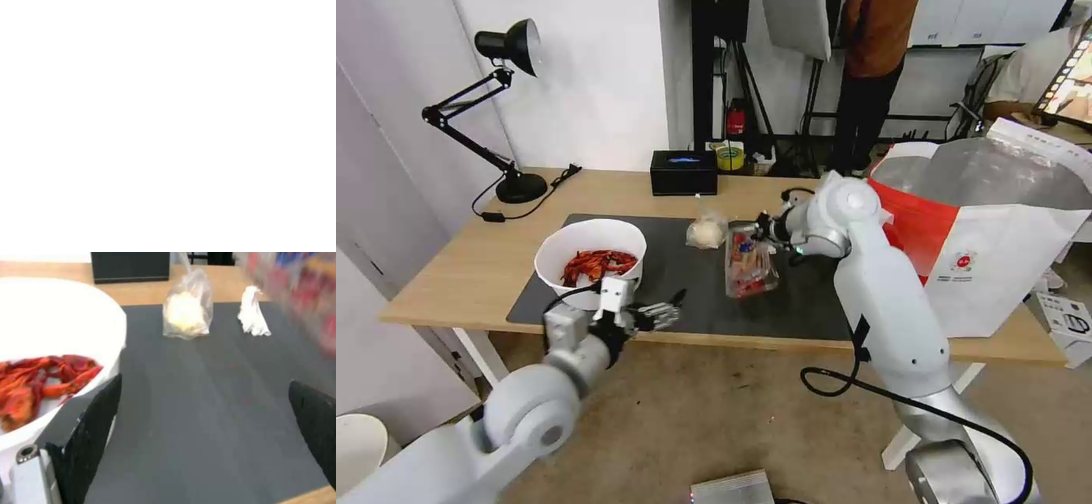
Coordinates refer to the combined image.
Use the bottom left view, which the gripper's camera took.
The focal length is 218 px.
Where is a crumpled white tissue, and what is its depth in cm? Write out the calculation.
Location: (253, 313)
Edge pixels: (237, 316), (260, 310)
Size in pixels = sqrt((260 - 237)**2 + (316 - 310)**2) = 24 px
Actual size ~ 5.0 cm
Depth = focal length * actual size / size in pixels = 218 * 5.0 / 24 = 45.4 cm
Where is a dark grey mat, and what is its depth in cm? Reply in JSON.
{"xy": [206, 405], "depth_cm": 30.3}
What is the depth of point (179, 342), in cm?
40.0
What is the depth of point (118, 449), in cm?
24.4
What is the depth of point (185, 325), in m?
0.398
